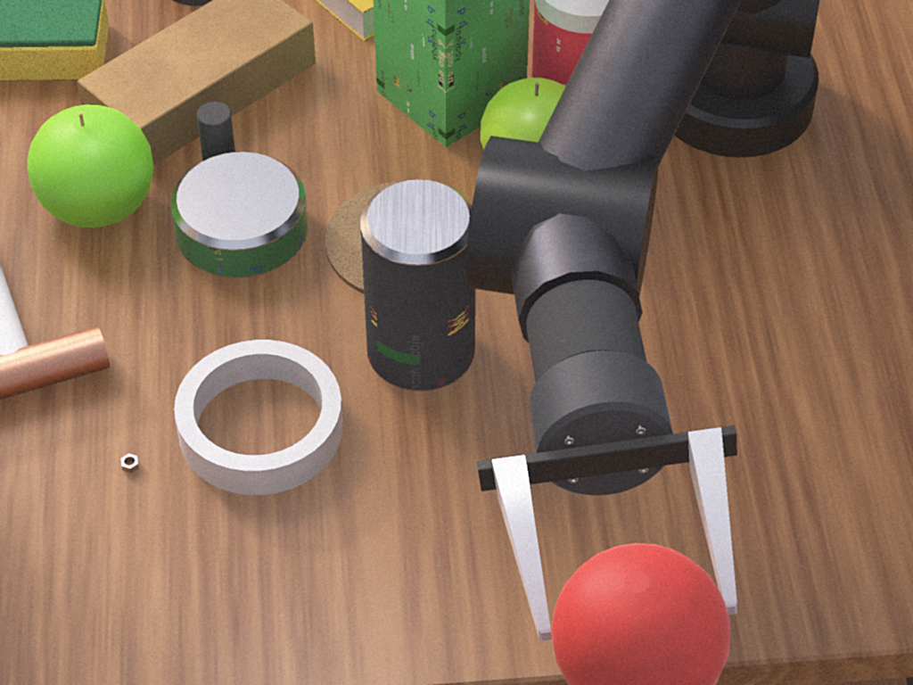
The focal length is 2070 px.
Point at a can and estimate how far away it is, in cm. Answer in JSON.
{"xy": [240, 215], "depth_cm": 129.4}
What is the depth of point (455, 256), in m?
1.16
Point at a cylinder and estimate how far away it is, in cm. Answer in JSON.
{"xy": [215, 129], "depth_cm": 133.2}
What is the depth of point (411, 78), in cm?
136.8
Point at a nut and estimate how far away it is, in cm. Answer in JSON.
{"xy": [127, 459], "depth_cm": 121.3}
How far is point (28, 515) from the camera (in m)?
1.19
